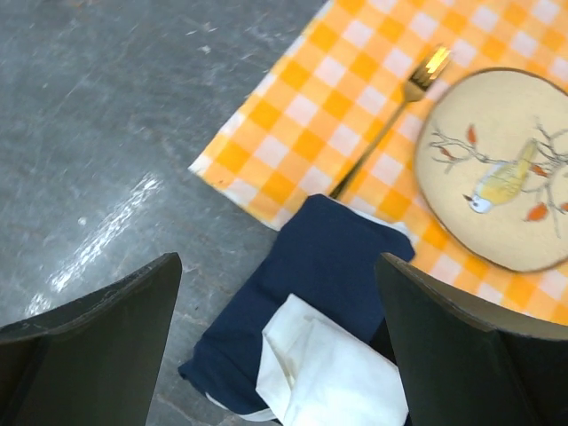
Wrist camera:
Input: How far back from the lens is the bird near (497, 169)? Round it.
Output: 34cm
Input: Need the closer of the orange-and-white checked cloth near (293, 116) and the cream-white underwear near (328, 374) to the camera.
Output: The cream-white underwear
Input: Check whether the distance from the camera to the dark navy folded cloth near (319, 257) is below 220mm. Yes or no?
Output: No
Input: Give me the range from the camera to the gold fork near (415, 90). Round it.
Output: 35cm
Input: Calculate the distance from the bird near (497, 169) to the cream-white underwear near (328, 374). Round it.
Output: 26cm
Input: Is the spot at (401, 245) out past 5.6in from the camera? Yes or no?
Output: Yes
